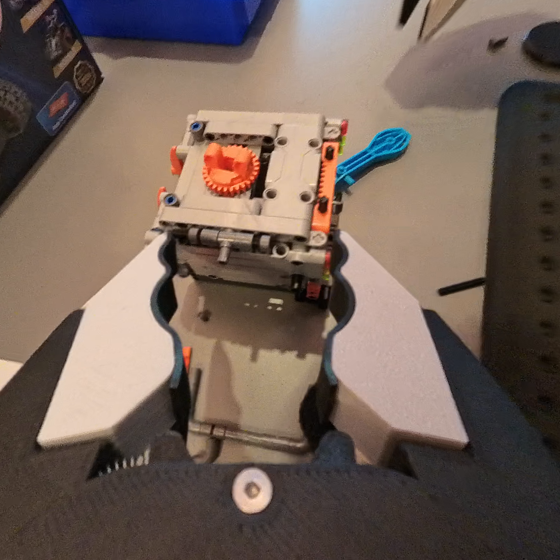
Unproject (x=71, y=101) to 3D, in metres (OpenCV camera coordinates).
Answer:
(-0.222, -0.190, 0.318)

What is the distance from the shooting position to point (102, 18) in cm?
35.0

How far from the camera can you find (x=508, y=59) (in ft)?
1.026

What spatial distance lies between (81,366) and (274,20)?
43.5 centimetres

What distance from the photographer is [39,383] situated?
0.218ft

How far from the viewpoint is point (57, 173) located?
0.981ft

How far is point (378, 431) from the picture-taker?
0.215ft

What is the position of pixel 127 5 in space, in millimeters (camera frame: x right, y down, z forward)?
(-167, -300, 328)

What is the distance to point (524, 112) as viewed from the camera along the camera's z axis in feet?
0.876

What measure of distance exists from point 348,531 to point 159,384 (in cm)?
4.3

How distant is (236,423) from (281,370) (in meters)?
0.045

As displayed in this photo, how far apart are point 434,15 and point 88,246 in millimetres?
329

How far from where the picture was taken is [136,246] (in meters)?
0.264

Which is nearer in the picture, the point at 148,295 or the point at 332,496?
the point at 332,496

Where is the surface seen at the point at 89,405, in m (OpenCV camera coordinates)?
(-0.039, 0.025, 0.064)

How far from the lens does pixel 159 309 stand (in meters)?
0.092

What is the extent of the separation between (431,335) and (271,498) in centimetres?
5.6

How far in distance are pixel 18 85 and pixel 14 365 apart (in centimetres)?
24.4

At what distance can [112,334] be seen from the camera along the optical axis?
7.9cm
